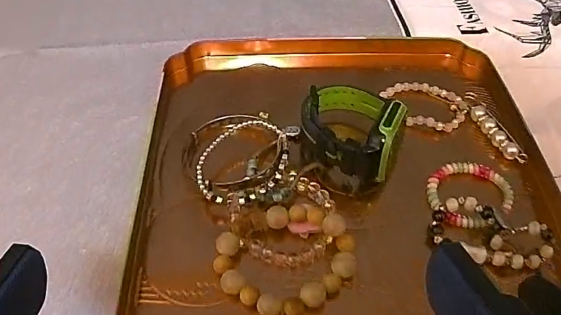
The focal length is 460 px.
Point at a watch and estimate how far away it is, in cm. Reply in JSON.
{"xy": [368, 160], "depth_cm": 24.5}
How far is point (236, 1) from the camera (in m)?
0.43
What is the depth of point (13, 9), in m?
0.47
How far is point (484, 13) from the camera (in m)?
0.39
